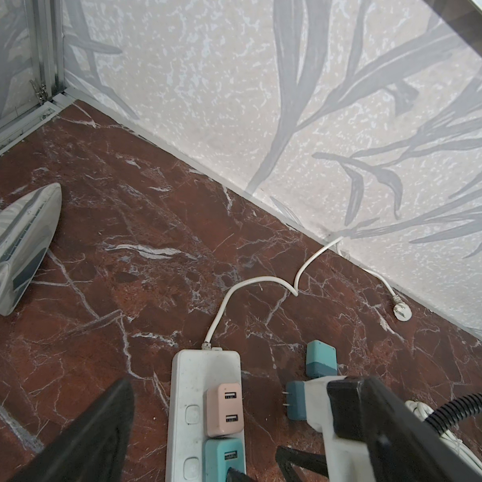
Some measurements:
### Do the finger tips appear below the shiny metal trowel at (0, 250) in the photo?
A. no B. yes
B. yes

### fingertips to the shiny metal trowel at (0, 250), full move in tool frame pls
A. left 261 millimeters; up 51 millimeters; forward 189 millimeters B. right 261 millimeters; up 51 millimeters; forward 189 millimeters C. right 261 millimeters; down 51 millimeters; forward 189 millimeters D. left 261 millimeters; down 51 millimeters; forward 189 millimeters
D. left 261 millimeters; down 51 millimeters; forward 189 millimeters

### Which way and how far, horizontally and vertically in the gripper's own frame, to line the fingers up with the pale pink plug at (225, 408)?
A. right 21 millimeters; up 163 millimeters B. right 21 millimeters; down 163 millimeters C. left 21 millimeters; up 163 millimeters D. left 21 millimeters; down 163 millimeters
D. left 21 millimeters; down 163 millimeters

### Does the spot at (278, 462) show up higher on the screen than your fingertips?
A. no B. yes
A. no

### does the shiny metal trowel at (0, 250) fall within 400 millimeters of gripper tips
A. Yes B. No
A. Yes

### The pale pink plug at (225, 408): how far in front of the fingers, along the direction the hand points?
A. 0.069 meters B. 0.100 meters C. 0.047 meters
B. 0.100 meters

